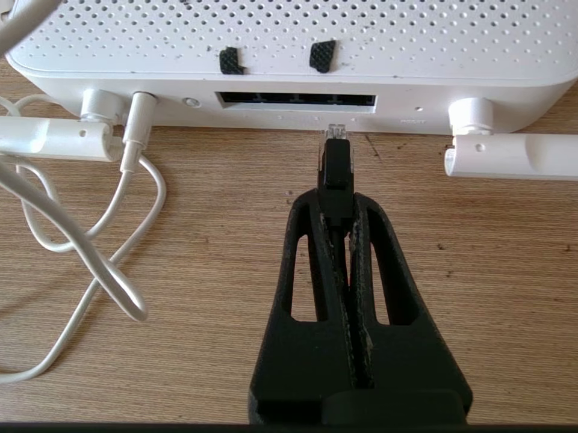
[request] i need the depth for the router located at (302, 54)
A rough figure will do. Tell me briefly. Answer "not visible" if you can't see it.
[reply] About 5 in.
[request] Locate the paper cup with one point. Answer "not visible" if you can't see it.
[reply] not visible
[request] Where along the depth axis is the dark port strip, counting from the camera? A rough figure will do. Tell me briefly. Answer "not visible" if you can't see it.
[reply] I'd estimate 6 in.
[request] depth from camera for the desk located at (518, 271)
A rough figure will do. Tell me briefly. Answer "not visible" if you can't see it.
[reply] About 5 in from the camera.
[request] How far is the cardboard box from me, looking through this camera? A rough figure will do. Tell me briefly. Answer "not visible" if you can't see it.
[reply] not visible
